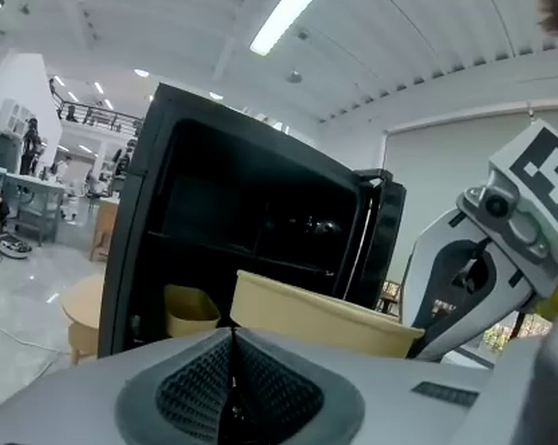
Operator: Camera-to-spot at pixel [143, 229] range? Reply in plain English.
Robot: The spot at pixel [143, 229] sits about 191 mm away.
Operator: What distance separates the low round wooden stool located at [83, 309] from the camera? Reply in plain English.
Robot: It's about 472 mm away.
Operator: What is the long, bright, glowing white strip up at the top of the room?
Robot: It is a ceiling light.
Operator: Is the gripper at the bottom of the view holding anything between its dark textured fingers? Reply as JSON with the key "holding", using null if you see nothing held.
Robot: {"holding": null}
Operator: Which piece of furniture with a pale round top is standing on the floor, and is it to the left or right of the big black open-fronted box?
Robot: A small round wooden stool or table stands to the left of the black box.
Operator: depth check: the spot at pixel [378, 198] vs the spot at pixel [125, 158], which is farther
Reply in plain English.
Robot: The spot at pixel [125, 158] is farther.
